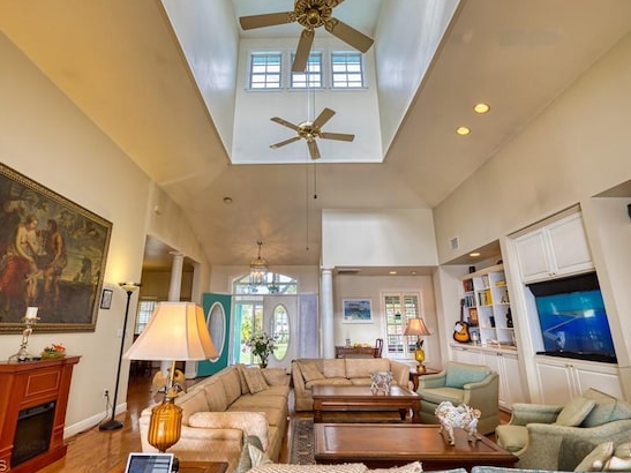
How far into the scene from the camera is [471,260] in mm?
6482

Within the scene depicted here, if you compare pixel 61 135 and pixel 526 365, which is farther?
pixel 526 365

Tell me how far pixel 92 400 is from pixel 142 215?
108 inches

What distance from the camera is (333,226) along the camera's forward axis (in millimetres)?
7205

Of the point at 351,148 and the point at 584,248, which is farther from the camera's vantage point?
the point at 351,148

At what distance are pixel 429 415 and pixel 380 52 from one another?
6.07 meters

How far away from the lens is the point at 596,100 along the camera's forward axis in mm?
3381

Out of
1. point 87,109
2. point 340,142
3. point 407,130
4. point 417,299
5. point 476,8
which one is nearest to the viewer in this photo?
point 476,8

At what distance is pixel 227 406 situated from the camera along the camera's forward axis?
3.75 metres

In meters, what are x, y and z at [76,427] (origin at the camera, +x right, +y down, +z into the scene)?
(-2.84, 2.26, 3.85)

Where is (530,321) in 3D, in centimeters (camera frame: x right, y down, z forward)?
(278, 110, 457)

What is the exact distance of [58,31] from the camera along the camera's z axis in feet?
10.1

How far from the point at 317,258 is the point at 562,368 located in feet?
20.4

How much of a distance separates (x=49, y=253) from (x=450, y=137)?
5344mm

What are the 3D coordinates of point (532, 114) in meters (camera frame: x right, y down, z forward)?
(2.60, -1.47, 4.19)

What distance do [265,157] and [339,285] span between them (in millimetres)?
3862

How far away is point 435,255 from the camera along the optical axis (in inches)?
276

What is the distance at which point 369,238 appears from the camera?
23.4 feet

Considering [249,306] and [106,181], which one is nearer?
[106,181]

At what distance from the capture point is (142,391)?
645 cm

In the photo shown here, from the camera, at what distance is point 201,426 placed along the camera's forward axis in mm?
2376

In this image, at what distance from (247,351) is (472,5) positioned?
8643 millimetres

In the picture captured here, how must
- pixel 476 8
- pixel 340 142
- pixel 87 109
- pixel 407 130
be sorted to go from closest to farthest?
pixel 476 8 < pixel 87 109 < pixel 407 130 < pixel 340 142
